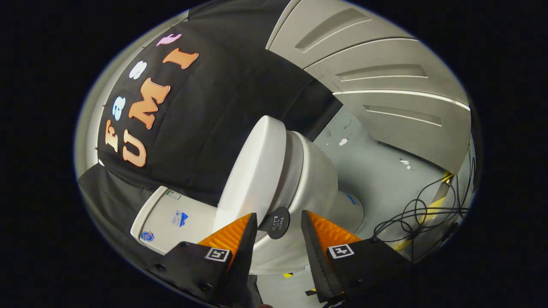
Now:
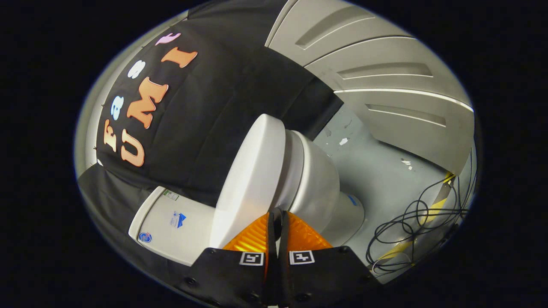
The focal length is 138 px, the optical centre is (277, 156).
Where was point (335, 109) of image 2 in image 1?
[335, 110]
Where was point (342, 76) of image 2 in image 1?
[340, 78]
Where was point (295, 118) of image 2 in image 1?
[295, 119]
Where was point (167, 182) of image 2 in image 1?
[169, 182]
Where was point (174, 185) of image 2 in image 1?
[175, 185]
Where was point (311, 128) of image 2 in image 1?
[311, 128]
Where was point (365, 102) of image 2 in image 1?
[363, 103]
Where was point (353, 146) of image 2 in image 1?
[352, 147]
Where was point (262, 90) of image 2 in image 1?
[263, 92]
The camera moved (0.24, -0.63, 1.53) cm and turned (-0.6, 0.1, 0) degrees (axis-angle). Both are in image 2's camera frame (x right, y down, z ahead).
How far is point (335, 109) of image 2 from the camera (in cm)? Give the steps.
Match in image 1: (335, 110)
Lens distortion: too large to triangulate
Depth by eye ≈ 109.5 cm
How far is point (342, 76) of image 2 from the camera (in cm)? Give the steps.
Match in image 1: (340, 78)
Lens distortion: too large to triangulate
Depth by eye ≈ 27.7 cm
